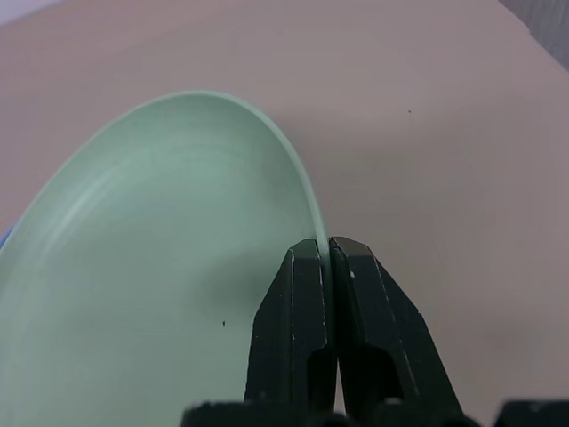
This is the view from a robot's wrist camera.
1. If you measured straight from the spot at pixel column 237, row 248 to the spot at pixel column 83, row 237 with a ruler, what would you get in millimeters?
Roughly 108 mm in a straight line.
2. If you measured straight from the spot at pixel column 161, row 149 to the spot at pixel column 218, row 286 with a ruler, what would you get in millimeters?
Roughly 80 mm in a straight line.
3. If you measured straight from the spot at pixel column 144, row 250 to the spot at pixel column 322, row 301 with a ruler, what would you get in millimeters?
Roughly 117 mm in a straight line.
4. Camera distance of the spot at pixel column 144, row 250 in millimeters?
I'd say 162 mm.
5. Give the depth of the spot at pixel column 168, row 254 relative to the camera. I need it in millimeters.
About 150 mm.
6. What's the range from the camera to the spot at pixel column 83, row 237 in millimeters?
The spot at pixel column 83, row 237 sits about 187 mm away.
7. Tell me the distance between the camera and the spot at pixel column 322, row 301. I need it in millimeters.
Roughly 69 mm.
